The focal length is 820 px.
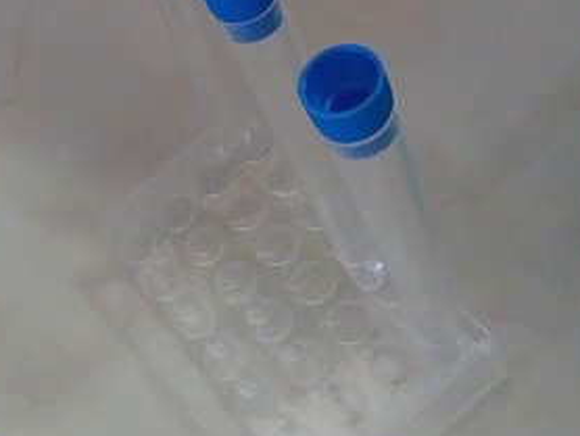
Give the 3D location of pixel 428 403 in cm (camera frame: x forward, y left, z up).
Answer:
(28.1, -4.5, -6.1)

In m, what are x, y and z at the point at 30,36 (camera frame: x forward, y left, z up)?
(0.414, 0.136, 0.095)

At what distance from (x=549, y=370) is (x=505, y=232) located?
0.050 metres

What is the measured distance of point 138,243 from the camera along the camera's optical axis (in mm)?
338

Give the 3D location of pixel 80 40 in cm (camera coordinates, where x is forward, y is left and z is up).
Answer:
(40.2, 10.6, 9.0)

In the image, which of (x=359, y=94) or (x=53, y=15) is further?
(x=53, y=15)

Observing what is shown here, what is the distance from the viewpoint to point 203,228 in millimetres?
333

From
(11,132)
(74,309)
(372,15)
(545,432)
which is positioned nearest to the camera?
(545,432)

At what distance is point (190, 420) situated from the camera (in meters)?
0.299

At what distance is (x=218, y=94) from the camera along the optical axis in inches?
14.25

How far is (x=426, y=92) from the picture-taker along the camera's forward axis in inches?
13.18

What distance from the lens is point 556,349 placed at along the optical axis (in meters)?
0.279

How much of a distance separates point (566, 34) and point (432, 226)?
0.308 ft

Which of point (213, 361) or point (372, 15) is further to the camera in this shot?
point (372, 15)

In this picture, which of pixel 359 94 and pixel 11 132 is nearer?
pixel 359 94

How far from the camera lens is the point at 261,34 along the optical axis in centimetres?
17.6

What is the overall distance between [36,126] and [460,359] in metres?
0.223

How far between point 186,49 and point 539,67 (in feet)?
0.502

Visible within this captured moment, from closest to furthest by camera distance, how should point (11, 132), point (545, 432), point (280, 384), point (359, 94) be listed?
point (359, 94), point (545, 432), point (280, 384), point (11, 132)

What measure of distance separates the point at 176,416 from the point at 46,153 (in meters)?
0.146

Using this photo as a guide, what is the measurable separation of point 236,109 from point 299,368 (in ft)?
0.391

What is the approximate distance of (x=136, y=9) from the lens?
0.401 m

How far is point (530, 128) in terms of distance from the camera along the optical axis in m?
0.316
